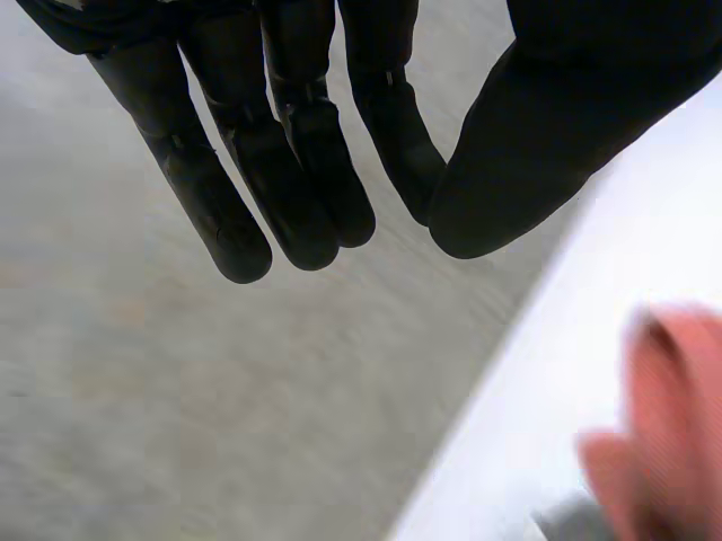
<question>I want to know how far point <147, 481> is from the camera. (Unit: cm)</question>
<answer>I'd estimate 51.8 centimetres.</answer>
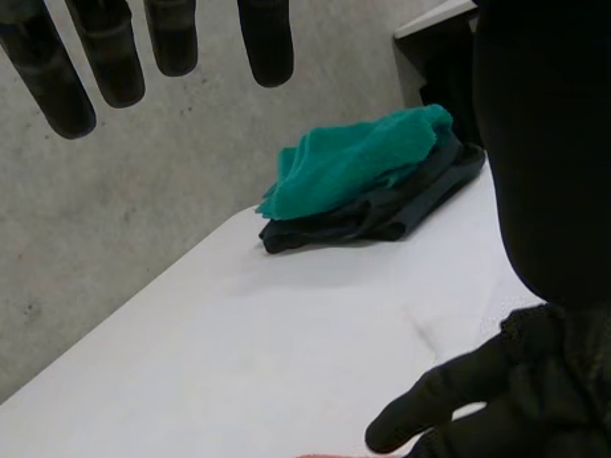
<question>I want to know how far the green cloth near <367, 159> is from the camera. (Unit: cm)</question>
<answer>I'd estimate 56.2 centimetres.</answer>
